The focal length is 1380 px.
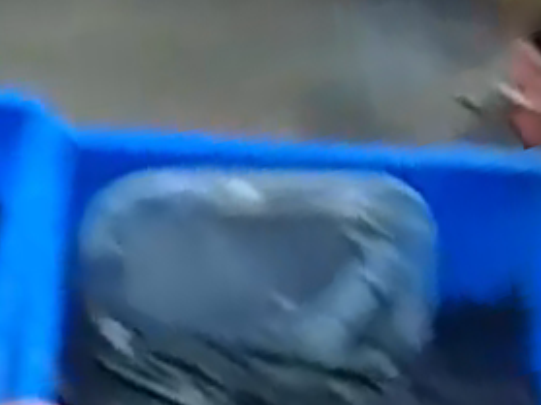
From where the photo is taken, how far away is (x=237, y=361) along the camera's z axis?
0.759 meters

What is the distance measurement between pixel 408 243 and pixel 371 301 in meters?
0.043

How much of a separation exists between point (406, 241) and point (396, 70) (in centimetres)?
142.6

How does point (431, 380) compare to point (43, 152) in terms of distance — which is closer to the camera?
point (431, 380)

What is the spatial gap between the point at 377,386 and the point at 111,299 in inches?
6.34

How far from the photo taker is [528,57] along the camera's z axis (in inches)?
83.93

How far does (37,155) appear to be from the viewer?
0.844m

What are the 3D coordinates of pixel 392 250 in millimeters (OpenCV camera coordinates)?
(70, 28, 785)

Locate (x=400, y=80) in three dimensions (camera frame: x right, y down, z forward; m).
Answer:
(0.205, -0.192, 2.187)

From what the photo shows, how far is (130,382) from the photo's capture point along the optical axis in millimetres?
761

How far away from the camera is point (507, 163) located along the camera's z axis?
78.5 centimetres

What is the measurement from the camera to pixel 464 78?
2160 millimetres

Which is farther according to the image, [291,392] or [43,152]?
[43,152]

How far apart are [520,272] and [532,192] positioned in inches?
1.97

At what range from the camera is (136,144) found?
0.799m

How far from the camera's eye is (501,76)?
7.025 ft

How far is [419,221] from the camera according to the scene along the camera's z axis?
786 mm

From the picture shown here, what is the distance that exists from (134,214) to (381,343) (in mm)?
157

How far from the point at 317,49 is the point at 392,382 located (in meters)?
1.492

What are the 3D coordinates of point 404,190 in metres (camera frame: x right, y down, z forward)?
(0.076, -0.006, 0.783)
